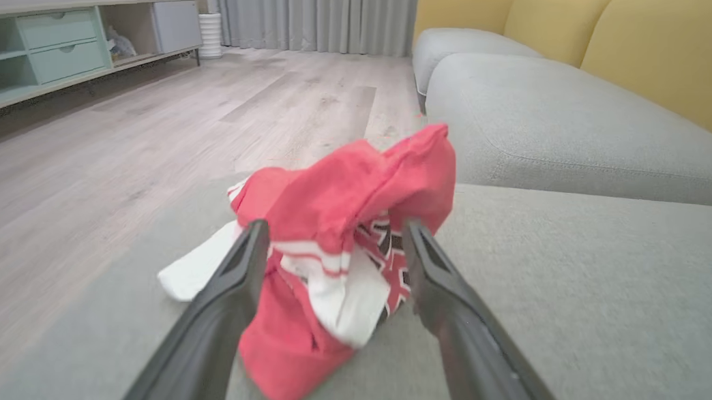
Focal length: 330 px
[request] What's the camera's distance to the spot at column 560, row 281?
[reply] 26.8 cm.
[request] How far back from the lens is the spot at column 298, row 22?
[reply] 333.6 cm.
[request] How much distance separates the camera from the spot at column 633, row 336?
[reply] 22.6 cm.
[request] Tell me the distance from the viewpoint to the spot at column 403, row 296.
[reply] 23.3 cm.
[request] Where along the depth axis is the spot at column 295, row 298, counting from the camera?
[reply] 21.8 cm.
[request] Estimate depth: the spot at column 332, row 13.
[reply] 327.6 cm.
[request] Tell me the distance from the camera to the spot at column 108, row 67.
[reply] 172.8 cm.
